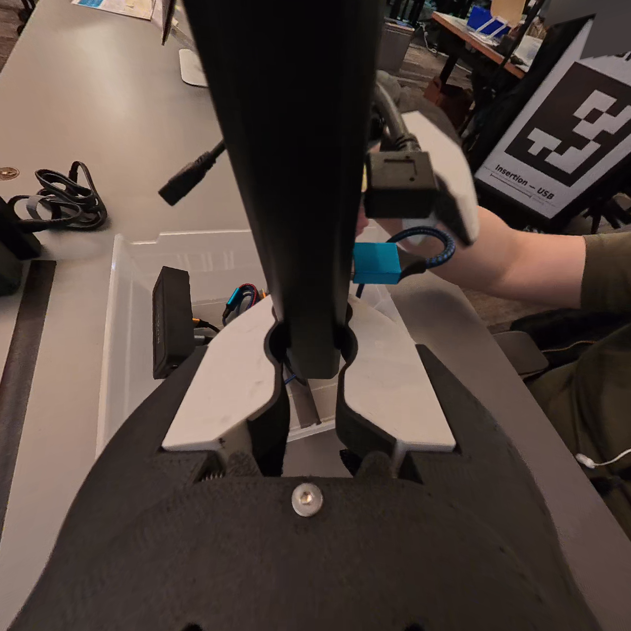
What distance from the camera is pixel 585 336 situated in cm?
61.9

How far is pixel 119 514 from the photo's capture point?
2.02 inches

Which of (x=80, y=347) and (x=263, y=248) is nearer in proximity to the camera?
(x=263, y=248)

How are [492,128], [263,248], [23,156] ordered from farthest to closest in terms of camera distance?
[492,128]
[23,156]
[263,248]

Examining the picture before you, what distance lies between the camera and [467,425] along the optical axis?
6.7cm

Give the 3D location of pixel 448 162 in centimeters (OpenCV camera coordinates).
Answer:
(6.4, -7.4, 12.7)

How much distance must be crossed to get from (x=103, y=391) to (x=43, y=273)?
0.25 meters

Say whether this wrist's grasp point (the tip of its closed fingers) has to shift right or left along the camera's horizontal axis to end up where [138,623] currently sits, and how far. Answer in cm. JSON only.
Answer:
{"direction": "left", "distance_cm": 2.4}

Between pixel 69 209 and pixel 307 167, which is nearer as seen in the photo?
pixel 307 167

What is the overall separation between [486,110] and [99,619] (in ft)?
10.39

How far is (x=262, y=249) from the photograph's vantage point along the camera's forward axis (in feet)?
0.22

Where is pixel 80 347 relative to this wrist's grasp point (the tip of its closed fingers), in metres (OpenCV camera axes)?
(-0.249, 0.043, 0.137)

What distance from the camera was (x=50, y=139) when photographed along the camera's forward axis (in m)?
0.46

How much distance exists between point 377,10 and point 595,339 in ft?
2.71

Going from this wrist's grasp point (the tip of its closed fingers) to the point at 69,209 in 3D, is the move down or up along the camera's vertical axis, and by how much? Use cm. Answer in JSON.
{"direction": "up", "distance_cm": 13.5}

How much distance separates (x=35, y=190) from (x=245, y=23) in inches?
22.24

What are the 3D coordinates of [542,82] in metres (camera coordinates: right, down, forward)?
(0.409, -0.421, 0.478)

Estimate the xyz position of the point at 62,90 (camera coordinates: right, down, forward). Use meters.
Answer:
(-0.517, -0.460, 0.541)

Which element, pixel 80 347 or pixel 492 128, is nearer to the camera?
pixel 80 347

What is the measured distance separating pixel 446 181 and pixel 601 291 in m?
0.38

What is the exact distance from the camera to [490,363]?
391 mm

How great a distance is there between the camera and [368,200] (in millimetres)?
77

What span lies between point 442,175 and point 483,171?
654 millimetres

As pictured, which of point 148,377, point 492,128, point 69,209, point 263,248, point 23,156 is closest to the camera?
point 263,248

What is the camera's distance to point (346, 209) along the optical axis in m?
0.06

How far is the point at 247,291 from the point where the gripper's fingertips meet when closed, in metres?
0.19

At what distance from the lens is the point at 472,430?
0.217 ft
